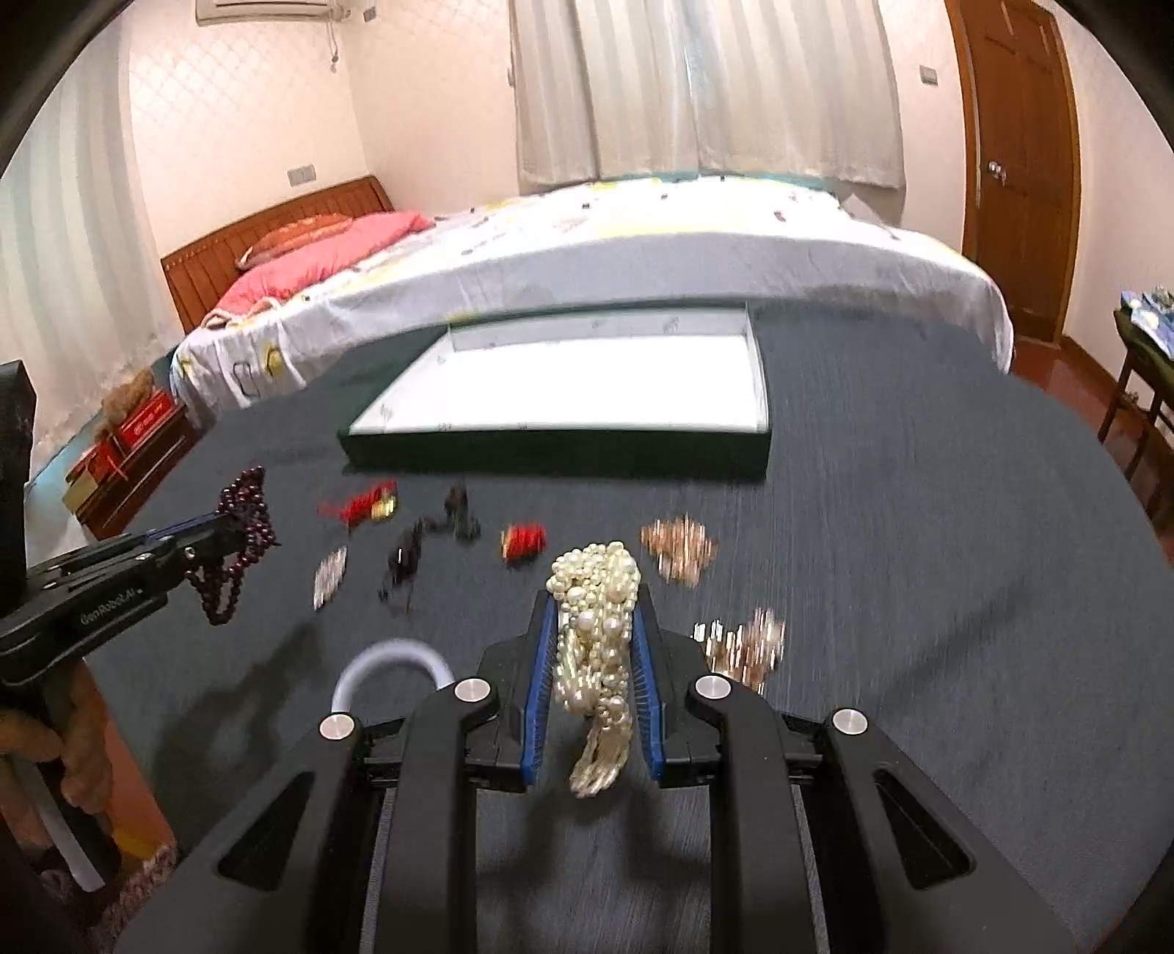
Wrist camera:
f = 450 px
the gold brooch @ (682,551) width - 2.9 centimeters.
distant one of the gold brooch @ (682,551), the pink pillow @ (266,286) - The pink pillow.
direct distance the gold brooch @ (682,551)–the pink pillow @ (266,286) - 144.5 centimeters.
